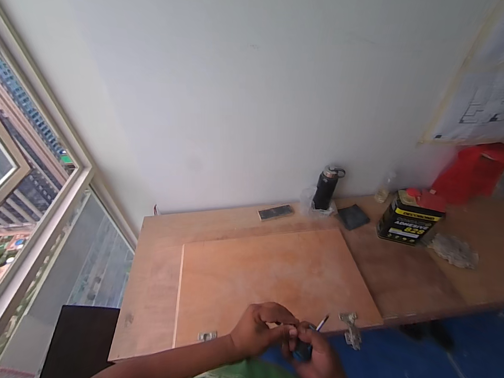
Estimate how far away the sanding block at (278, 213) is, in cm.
116.7
